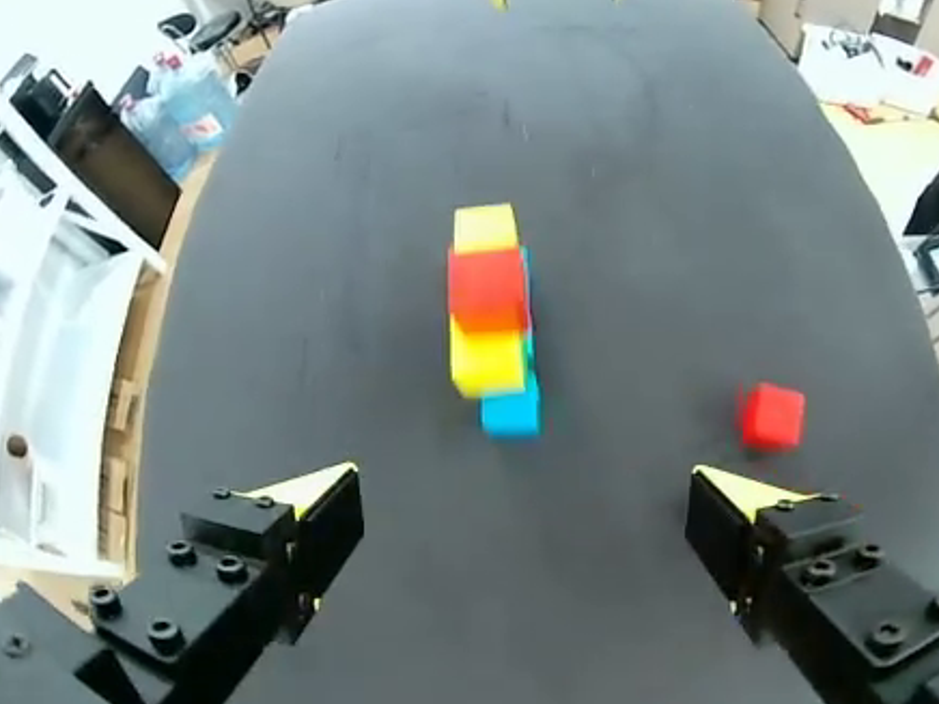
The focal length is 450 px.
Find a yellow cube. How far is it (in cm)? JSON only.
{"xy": [485, 360], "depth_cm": 19.9}
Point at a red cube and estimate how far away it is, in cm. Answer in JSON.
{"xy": [485, 276], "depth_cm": 18.4}
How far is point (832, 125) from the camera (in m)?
0.365
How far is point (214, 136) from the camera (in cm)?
156.1
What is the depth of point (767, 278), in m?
0.301
